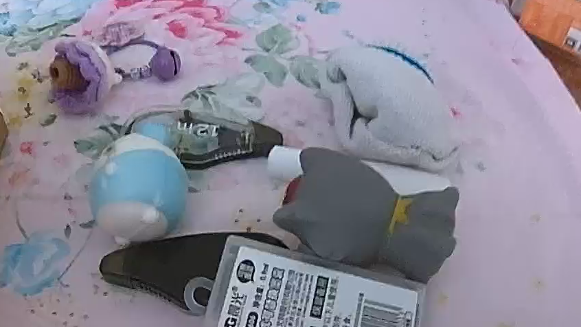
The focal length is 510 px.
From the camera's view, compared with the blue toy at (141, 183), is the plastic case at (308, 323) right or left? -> right
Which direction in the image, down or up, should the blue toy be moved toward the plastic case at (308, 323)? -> down
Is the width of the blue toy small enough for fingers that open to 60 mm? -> yes
